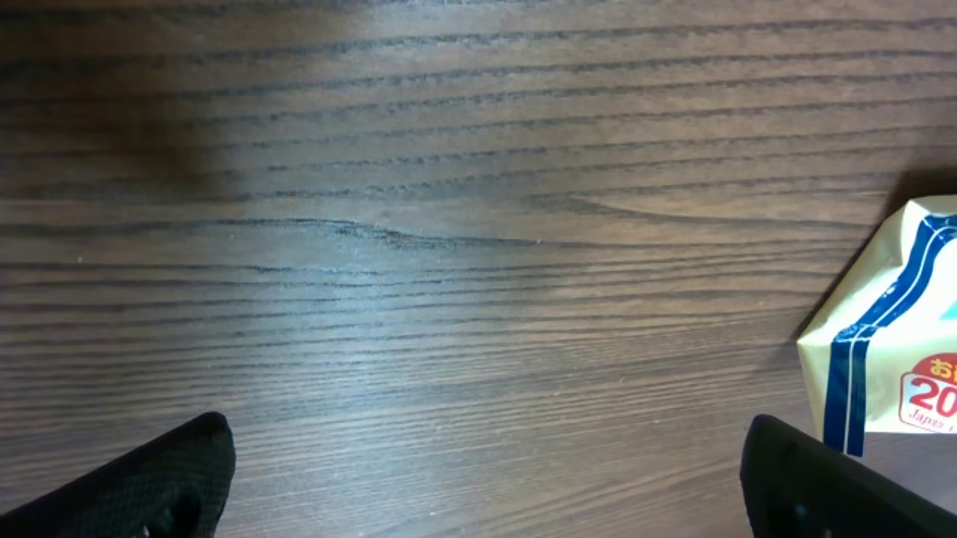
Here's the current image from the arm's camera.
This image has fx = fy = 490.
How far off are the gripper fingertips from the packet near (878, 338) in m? 0.195
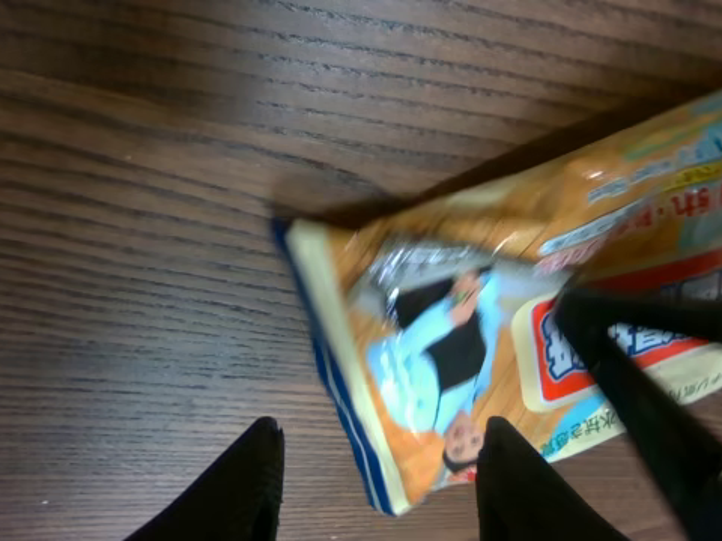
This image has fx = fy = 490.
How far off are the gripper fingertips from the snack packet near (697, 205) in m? 0.137
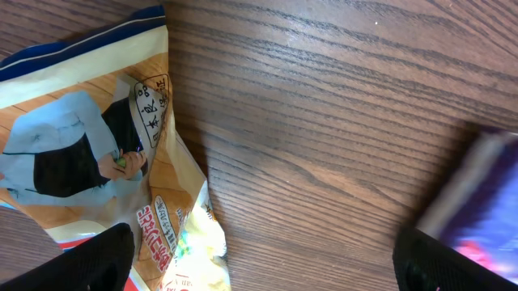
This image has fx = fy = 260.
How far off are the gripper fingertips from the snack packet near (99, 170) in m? 0.066
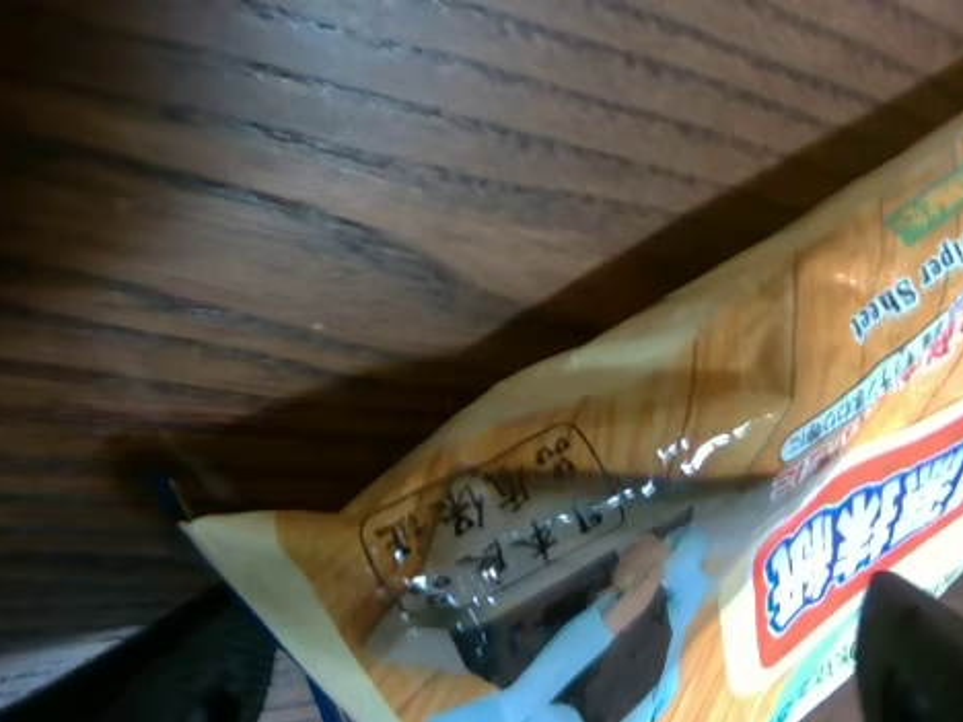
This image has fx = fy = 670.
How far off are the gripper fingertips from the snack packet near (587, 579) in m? 0.016
